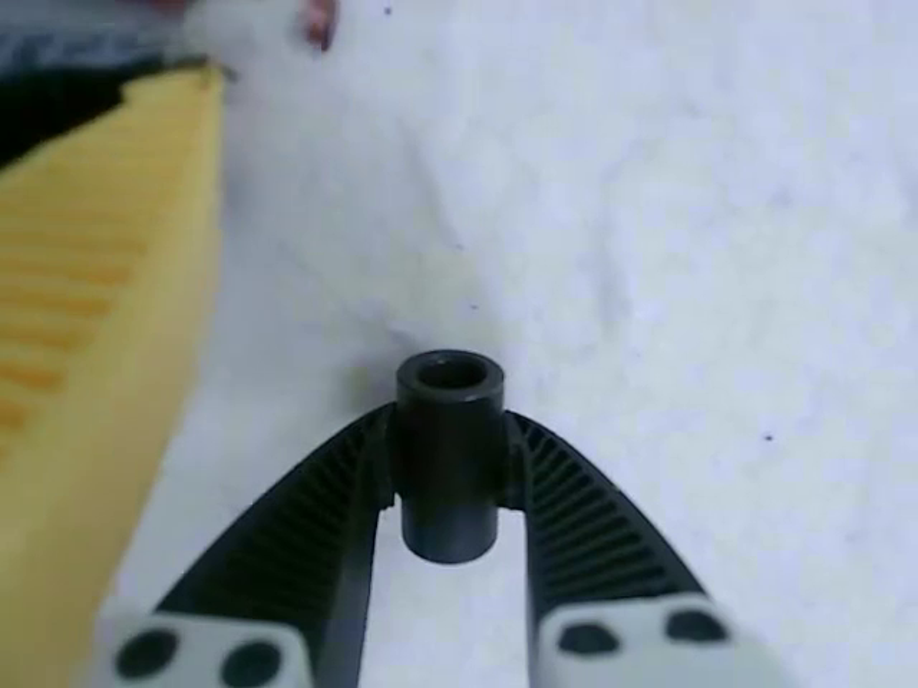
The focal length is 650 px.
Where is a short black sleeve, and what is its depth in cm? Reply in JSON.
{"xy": [449, 495], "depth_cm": 11.8}
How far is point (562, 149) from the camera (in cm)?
11.6
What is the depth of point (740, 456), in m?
0.140
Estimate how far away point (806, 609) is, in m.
0.156
